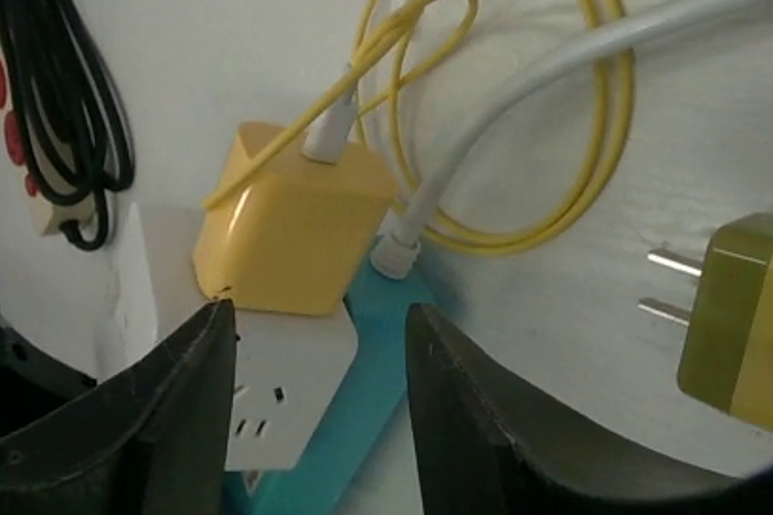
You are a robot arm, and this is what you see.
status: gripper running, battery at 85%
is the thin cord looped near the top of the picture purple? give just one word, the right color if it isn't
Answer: yellow
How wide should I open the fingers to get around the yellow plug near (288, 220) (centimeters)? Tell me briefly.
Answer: Probably around 3.8 centimeters.
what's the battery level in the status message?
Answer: 85%
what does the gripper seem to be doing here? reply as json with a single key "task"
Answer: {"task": "plugging in or unplugging a charger"}
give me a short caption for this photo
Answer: gripper over a cluttered power strip
